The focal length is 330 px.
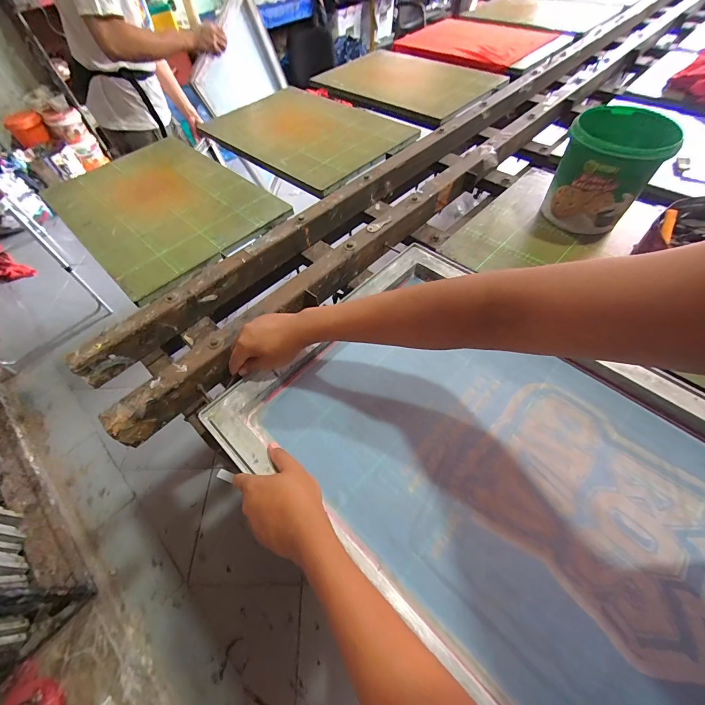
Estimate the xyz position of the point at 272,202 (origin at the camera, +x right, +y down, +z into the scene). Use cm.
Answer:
(-18.9, -35.5, 77.4)

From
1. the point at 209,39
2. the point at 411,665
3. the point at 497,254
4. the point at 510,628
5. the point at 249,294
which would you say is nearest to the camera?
the point at 411,665

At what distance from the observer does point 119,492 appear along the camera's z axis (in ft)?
4.332

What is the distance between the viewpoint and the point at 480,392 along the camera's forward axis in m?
0.470

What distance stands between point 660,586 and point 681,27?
1837mm

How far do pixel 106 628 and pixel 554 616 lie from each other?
1.332 m

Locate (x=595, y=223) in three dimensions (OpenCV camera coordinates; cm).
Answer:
(46.6, -24.6, 62.7)

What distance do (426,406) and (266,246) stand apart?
42.6cm

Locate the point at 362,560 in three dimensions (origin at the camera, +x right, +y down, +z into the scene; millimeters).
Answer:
(11, 225, 354)

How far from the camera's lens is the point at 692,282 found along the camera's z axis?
20.9 centimetres

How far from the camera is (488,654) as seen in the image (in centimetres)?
32.0

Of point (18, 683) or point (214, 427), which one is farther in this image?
point (18, 683)

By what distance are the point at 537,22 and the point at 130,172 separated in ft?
6.221

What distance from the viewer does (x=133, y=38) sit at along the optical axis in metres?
1.012

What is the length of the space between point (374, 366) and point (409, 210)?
0.367 meters

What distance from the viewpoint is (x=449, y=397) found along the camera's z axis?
18.61 inches

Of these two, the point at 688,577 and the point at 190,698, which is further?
the point at 190,698

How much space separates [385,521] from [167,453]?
1308 mm

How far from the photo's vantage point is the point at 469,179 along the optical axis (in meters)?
0.758

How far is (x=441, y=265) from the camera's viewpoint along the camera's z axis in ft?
1.922

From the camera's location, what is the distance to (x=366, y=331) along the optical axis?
39.9 centimetres

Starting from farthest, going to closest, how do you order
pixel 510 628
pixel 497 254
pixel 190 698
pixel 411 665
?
pixel 190 698
pixel 497 254
pixel 510 628
pixel 411 665

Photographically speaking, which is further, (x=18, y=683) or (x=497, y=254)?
(x=18, y=683)
